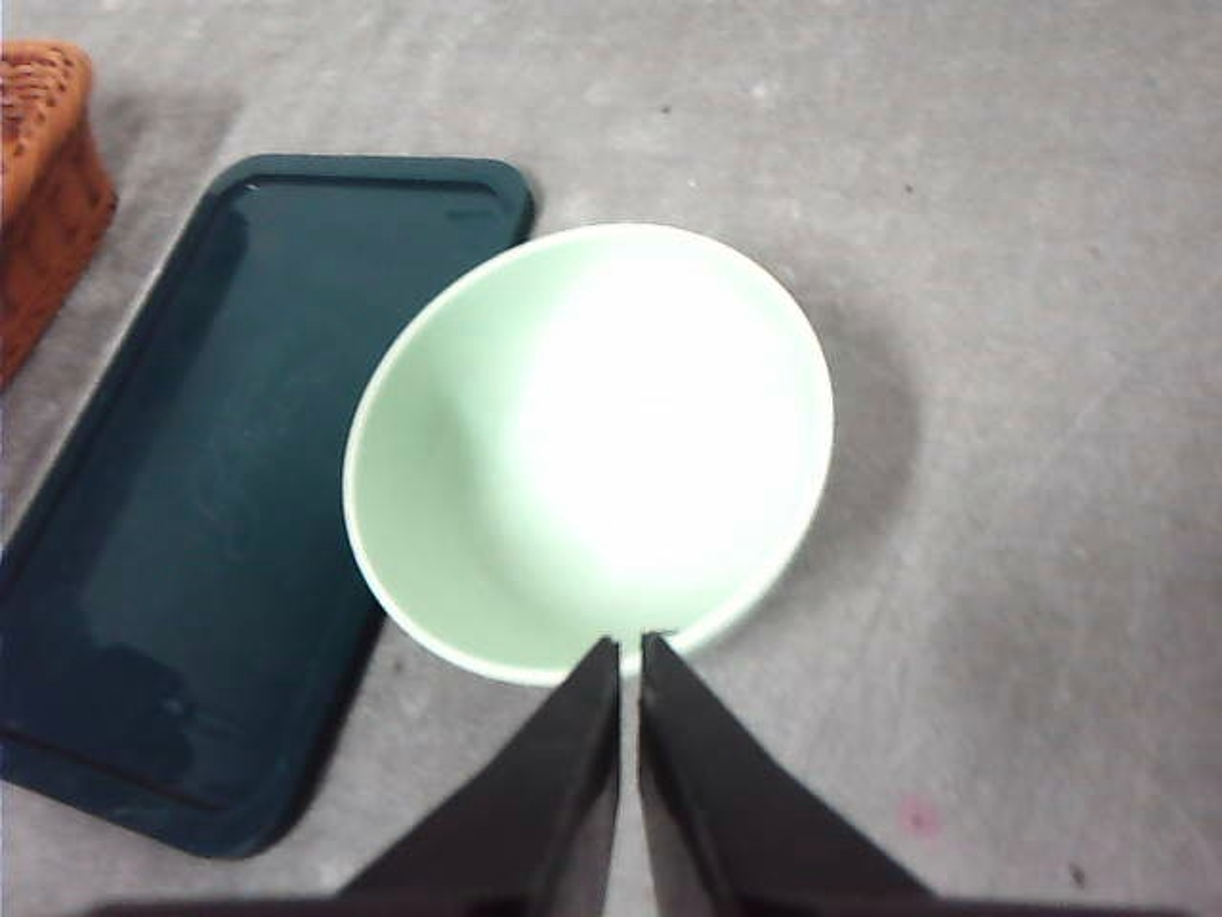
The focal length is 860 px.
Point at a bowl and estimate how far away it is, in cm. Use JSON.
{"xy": [587, 453], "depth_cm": 29.7}
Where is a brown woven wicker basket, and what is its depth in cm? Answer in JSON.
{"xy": [58, 191], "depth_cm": 37.4}
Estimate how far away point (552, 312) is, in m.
0.28
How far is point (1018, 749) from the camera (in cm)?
22.2
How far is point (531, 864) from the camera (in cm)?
7.1
